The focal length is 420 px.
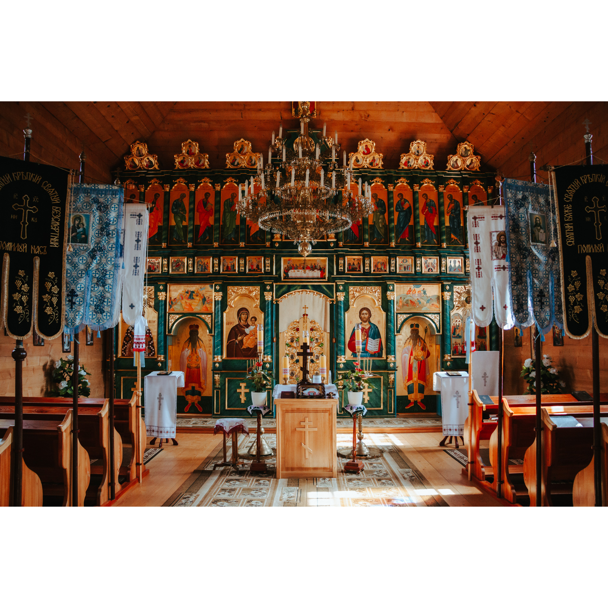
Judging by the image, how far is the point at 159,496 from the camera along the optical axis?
4.71 meters

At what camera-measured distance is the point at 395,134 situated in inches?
380

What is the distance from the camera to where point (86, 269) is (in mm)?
3990

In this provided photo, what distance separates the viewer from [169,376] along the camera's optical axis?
292 inches

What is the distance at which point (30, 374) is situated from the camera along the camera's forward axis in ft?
22.2

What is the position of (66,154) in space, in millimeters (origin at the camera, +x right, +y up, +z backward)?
(-4378, 2756, -7820)

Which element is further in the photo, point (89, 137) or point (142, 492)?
point (89, 137)

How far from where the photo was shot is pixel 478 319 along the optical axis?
5.31 metres

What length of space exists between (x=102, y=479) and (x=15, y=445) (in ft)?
5.33

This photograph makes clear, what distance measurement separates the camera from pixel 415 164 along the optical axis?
9.65 metres

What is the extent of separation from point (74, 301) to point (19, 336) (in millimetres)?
878

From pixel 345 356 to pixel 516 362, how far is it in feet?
11.8

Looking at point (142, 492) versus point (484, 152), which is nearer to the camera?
point (142, 492)

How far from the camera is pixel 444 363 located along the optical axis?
30.4ft

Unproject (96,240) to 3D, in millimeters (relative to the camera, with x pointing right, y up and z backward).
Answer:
(-1987, 610, -4059)

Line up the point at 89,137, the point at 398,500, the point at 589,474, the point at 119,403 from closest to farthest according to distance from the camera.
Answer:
the point at 589,474 → the point at 398,500 → the point at 119,403 → the point at 89,137

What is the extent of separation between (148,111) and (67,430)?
23.9 ft

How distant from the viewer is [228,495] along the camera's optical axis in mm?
4734

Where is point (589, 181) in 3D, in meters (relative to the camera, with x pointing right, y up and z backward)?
(2.38, 1.02, -3.54)

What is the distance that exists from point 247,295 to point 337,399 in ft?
15.4

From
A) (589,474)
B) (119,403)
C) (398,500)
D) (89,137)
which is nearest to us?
(589,474)

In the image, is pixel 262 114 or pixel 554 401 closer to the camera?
pixel 554 401

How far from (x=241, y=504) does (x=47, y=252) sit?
3065 mm
